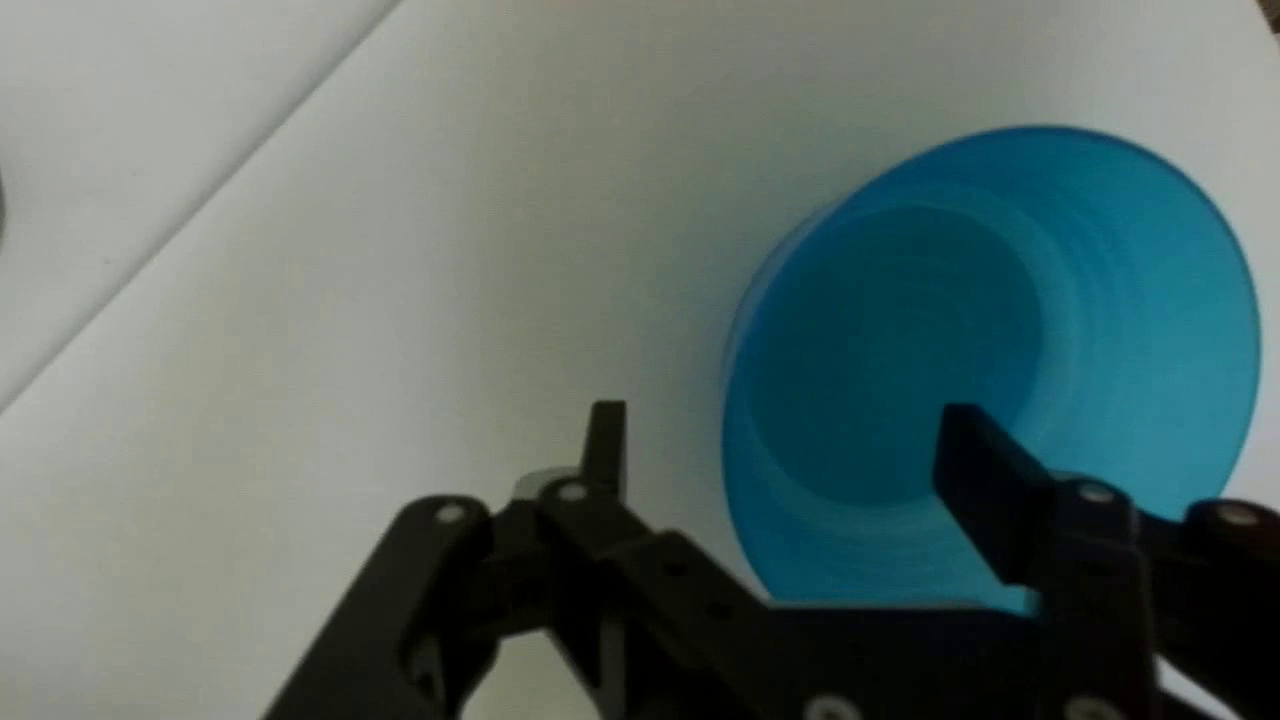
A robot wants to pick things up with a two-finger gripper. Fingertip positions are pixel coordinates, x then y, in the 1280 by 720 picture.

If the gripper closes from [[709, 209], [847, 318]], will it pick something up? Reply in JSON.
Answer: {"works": true}

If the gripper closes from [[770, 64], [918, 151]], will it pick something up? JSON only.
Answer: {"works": false, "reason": "misses"}

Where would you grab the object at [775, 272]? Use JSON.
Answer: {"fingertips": [[721, 252], [816, 311]]}

